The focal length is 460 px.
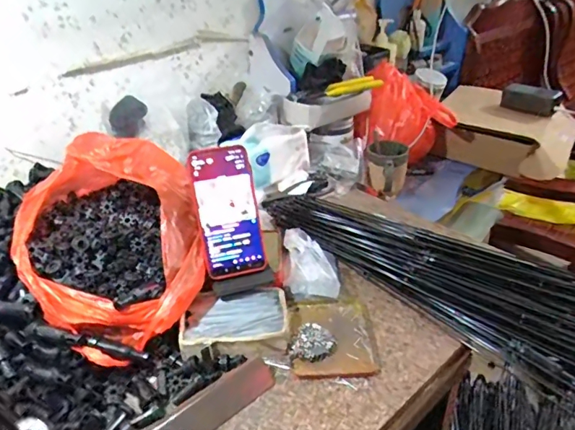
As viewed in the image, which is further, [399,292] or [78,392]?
[399,292]

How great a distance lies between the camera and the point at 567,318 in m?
0.561

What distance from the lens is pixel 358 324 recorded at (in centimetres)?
59.5

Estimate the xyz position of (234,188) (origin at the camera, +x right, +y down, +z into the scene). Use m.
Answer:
(-0.068, -0.034, 0.591)

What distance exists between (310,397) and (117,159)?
0.373 metres

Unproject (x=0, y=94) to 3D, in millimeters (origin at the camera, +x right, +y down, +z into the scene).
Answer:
(-442, -185, 705)

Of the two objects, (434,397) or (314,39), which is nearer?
(434,397)

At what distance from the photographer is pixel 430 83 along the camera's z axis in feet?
3.898

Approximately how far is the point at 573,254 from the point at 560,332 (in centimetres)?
104.3

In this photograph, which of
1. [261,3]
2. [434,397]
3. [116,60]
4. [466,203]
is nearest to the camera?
[434,397]

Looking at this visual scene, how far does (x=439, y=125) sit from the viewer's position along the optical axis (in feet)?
3.378

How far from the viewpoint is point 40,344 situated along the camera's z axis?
0.520 meters

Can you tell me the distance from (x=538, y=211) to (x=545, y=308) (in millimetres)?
1189

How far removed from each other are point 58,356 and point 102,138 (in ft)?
1.000

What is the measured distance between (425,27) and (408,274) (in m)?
0.909

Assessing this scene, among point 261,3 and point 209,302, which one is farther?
point 261,3

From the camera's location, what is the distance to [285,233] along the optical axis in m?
0.671

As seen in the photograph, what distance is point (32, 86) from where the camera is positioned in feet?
2.405

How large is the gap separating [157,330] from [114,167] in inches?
8.50

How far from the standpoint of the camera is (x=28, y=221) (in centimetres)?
54.9

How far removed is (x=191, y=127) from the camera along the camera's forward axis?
0.848m

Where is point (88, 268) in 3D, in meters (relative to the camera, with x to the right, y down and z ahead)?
(-0.240, 0.065, 0.553)

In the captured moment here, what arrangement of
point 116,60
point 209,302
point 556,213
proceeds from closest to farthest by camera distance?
point 209,302 < point 116,60 < point 556,213
